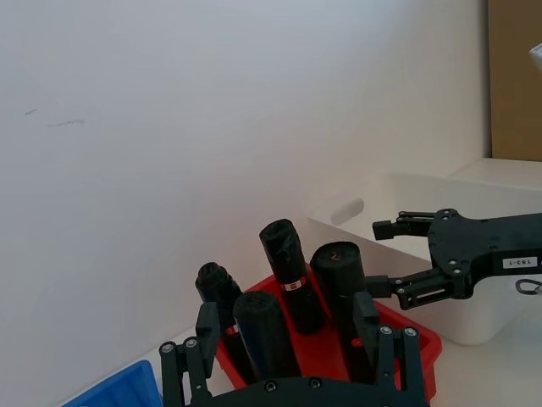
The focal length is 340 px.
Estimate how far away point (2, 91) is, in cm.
37.3
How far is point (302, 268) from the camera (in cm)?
41.6
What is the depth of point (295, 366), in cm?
29.9
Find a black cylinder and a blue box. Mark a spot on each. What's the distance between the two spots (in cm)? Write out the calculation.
Black cylinder: at (279, 237), depth ≈ 39.1 cm
Blue box: at (130, 387), depth ≈ 38.5 cm
Difference across the image ≈ 24.6 cm
Depth difference = 39.1 - 38.5 = 0.6 cm
Distance = √(difference across the image² + depth difference²) = √(24.6² + 0.6²) = 24.6 cm
